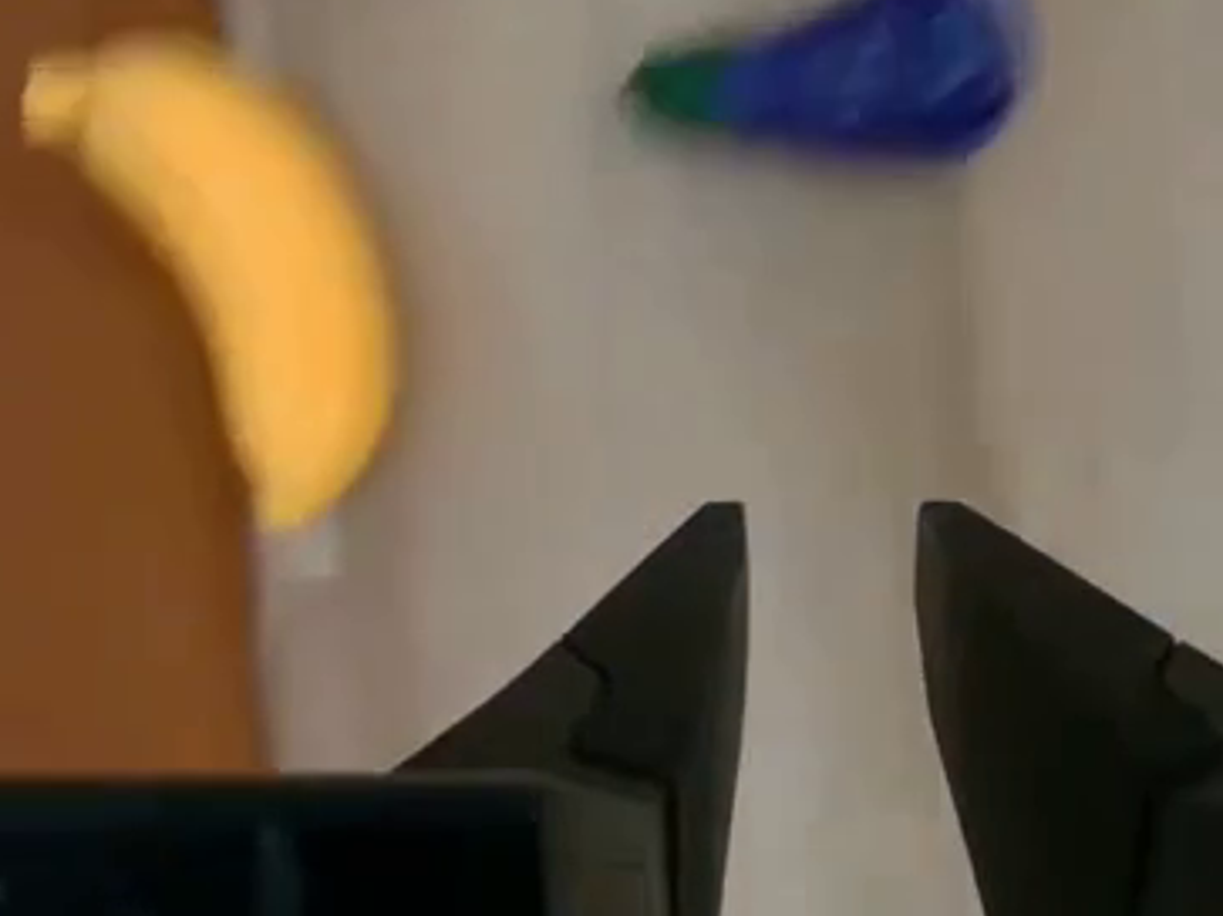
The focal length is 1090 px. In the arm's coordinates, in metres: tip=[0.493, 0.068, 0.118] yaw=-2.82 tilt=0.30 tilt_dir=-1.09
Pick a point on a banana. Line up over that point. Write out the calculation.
Banana: at (193, 146)
Spot straight below the gripper: (825, 411)
Offset right in the picture: about -0.118 m
Offset up in the picture: about 0.052 m
Picture right, in the arm's axes = (cos(yaw), sin(yaw)) = (cos(-2.82), sin(-2.82)) = (-0.949, -0.316)
Picture up, in the arm's axes = (-sin(yaw), cos(yaw)) = (0.316, -0.949)
Move = offset right * picture right + offset up * picture up = -0.118 * (-0.949, -0.316) + 0.052 * (0.316, -0.949) = (0.128, -0.012) m
Goal = tip + move = (0.493, 0.068) + (0.128, -0.012) = (0.621, 0.056) m
Length of the move = sqrt(0.128^2 + (-0.012)^2) = 0.129 m
Lined up already (within 0.02 m)? 0.129 >= 0.02, so no
